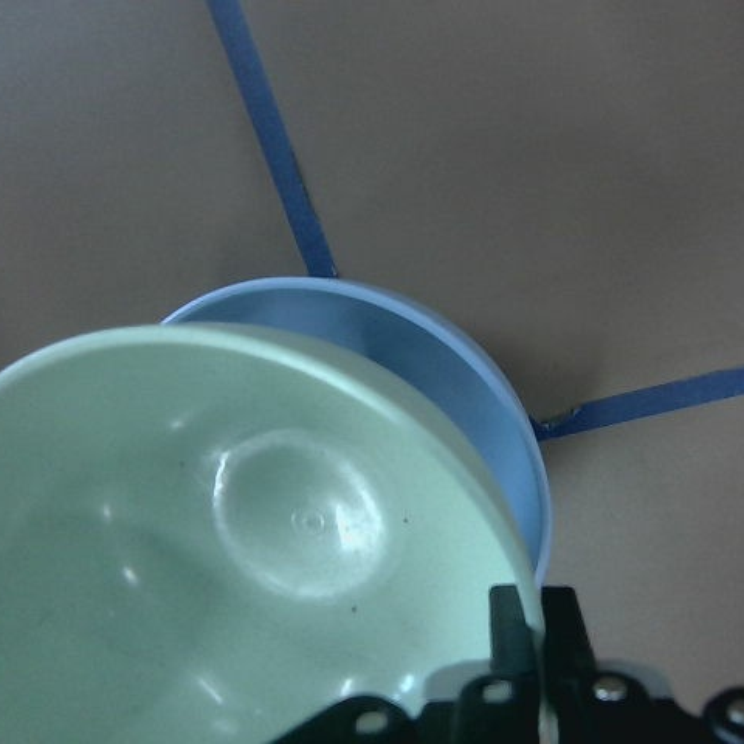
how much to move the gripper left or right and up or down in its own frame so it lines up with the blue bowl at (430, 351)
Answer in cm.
Left: 2.7 cm, up: 5.7 cm.

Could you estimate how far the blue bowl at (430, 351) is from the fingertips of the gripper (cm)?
9.4 cm.

